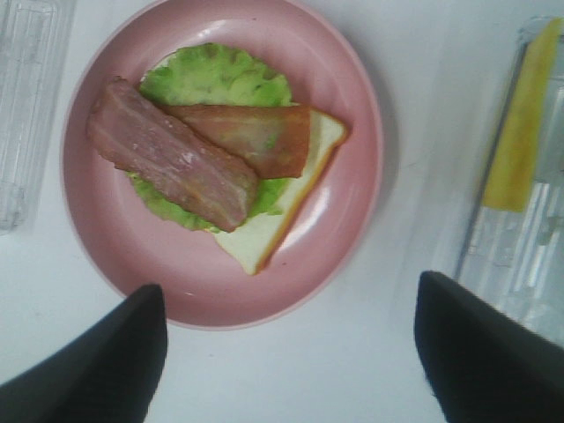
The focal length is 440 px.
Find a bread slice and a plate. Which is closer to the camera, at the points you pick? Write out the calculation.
Bread slice: at (251, 244), depth ≈ 27.2 cm
Plate: at (136, 248), depth ≈ 30.5 cm
Compare the depths: 27.2 < 30.5
Closer to the camera: bread slice
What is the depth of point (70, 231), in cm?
32.5
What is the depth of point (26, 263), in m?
0.333
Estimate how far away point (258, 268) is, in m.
0.277
